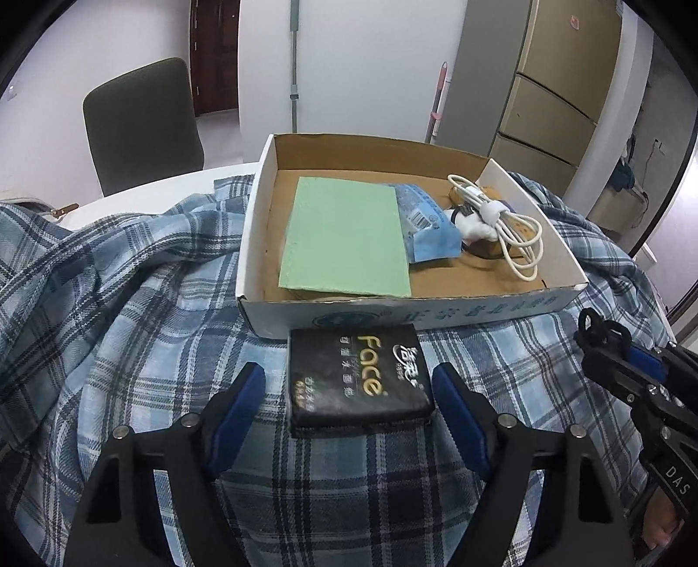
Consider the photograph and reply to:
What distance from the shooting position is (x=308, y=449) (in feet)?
0.36

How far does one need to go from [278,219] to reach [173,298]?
97 mm

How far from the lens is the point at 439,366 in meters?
0.11

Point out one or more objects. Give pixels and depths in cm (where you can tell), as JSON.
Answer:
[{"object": "black tissue pack", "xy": [358, 377], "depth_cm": 11.3}, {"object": "looped white cable", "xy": [501, 222]}, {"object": "checked shirt", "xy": [130, 326], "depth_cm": 10.8}, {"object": "flat green cloth", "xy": [344, 238], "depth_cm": 15.4}, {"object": "box", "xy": [436, 312], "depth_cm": 13.2}, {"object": "crinkly blue packet", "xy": [425, 219], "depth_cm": 16.7}]

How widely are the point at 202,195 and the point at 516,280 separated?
0.28 meters

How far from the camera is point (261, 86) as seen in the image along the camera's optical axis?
85.5 cm

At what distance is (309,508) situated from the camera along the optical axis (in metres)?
0.09

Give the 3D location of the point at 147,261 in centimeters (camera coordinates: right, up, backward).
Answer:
(-11.9, 1.9, -12.5)

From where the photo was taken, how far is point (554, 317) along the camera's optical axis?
0.559 ft

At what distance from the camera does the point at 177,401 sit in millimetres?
109

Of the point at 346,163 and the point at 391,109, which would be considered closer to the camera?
the point at 346,163

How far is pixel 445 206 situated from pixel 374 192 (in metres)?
0.10

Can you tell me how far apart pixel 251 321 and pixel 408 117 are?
1328 mm

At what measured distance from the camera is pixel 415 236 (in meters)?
0.17

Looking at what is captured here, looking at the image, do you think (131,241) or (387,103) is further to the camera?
(387,103)

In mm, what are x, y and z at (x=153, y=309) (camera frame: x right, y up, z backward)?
(-112, -8, -124)

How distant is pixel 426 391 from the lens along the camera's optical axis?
4.40 inches

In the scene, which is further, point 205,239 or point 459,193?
point 459,193
